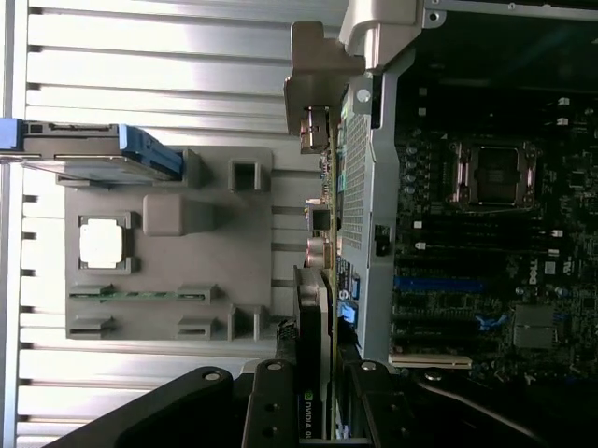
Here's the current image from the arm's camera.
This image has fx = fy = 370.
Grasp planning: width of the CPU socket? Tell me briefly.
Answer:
Looks like 8.6 cm.
